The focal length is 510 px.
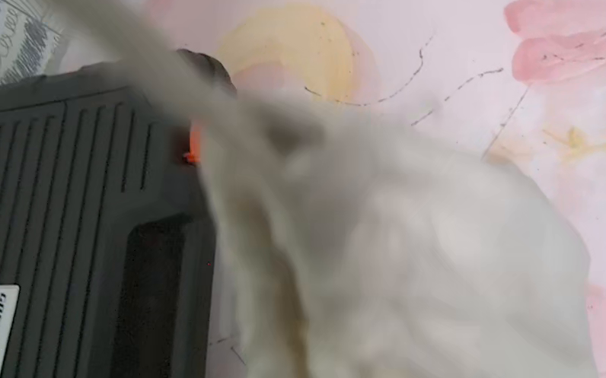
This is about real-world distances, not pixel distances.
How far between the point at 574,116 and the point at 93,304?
35.3 centimetres

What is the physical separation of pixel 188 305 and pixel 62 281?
9.1 centimetres

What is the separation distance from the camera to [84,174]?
1.350 ft

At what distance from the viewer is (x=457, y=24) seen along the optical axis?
1.286 ft

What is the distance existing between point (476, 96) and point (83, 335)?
0.316 metres

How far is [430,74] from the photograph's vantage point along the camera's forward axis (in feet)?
1.287

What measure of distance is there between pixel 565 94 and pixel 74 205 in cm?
36.7

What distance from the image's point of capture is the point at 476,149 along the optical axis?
14.36 inches

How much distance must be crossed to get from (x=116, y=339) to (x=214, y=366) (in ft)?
0.254

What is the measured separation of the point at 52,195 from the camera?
1.378 feet

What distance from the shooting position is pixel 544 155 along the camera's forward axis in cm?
34.2

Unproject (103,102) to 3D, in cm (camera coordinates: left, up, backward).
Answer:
(15.2, 6.6, -42.1)

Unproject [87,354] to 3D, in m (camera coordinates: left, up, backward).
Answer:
(0.136, -0.098, -0.370)

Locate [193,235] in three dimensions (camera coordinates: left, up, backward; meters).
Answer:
(0.076, -0.029, -0.392)

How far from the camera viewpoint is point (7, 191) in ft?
1.453

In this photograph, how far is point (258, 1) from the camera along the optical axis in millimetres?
484

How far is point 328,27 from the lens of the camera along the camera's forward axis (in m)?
0.443
